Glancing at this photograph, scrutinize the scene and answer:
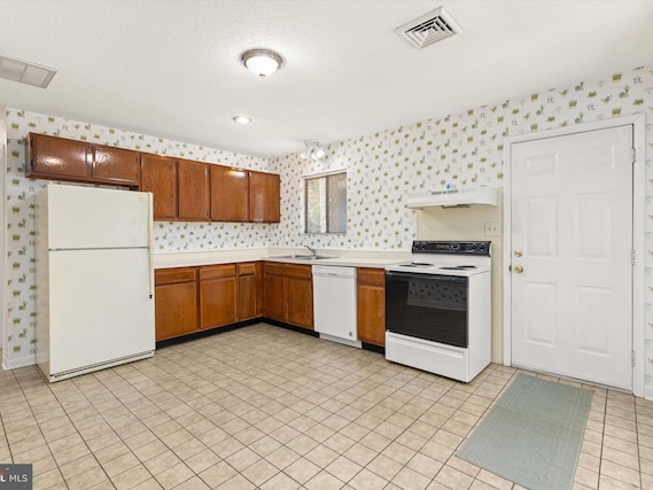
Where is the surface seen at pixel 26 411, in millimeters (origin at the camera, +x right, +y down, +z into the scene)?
(-2129, 1181, 2417)

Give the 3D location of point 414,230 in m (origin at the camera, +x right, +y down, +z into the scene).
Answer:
(0.96, -0.16, 3.81)

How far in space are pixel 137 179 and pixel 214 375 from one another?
2.31 metres

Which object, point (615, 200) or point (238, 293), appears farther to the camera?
point (238, 293)

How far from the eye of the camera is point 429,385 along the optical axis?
112 inches

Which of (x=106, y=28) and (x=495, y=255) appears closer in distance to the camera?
(x=106, y=28)

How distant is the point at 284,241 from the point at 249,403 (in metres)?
3.09

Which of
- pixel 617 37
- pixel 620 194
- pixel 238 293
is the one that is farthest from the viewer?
pixel 238 293

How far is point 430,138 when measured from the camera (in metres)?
3.67

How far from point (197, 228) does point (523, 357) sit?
404 cm

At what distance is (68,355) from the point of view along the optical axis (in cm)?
293

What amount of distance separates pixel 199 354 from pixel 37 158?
239cm

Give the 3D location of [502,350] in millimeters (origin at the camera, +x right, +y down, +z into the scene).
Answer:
(1625, 979, 3241)

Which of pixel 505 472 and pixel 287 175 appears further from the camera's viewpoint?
pixel 287 175

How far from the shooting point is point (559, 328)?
9.71 ft

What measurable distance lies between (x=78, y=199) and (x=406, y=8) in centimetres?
296

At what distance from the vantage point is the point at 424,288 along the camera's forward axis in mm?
3023

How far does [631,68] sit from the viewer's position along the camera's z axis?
8.56ft

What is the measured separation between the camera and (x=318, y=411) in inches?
95.3

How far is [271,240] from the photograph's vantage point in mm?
5589

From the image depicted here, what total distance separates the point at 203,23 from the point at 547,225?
3001 mm

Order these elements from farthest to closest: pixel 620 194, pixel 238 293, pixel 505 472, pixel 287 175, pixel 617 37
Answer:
pixel 287 175 > pixel 238 293 > pixel 620 194 > pixel 617 37 > pixel 505 472

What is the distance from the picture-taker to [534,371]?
3090mm
